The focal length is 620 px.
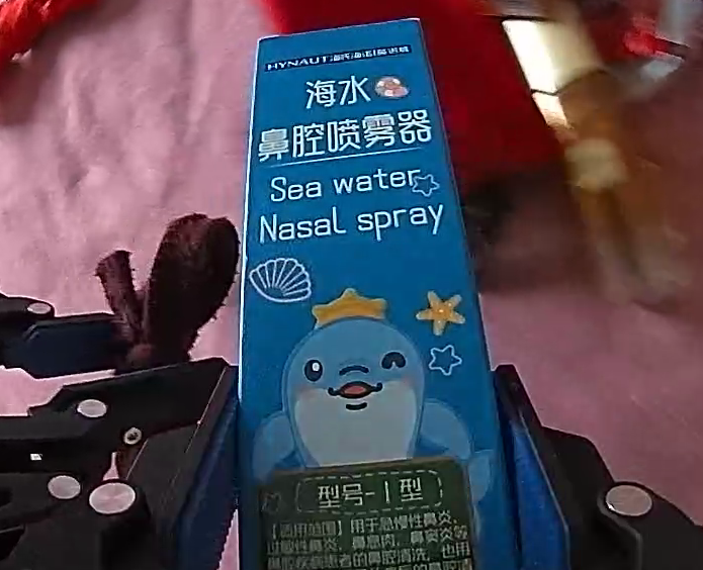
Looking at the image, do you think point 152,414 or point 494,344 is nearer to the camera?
point 152,414

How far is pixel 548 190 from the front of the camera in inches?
9.29

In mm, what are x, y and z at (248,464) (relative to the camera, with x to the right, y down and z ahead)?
(-18, 32, 106)

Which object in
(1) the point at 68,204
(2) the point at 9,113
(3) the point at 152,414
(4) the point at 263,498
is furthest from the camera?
(2) the point at 9,113

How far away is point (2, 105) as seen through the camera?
0.390m

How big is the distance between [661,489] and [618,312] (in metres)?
0.072

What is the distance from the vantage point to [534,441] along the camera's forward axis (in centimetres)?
9.6

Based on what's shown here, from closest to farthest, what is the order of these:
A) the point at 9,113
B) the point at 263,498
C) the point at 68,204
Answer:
the point at 263,498, the point at 68,204, the point at 9,113

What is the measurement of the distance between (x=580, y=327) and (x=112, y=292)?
0.167 m

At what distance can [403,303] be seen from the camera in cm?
11.7

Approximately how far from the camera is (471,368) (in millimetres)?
110

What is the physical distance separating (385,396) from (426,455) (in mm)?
13

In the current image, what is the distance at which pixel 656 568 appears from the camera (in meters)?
0.067

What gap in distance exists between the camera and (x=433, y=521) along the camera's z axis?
0.098m

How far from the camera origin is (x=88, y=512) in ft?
0.254

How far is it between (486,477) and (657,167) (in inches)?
6.84

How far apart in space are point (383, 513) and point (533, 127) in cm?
17.0

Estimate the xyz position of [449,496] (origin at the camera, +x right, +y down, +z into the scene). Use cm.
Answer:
(1.6, 3.6, 10.0)

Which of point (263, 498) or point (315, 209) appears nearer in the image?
point (263, 498)

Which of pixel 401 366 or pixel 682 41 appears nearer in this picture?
pixel 401 366

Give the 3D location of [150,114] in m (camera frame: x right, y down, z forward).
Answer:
(-0.113, -0.093, 0.324)

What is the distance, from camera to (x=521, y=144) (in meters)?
0.219

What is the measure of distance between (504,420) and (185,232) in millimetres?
105
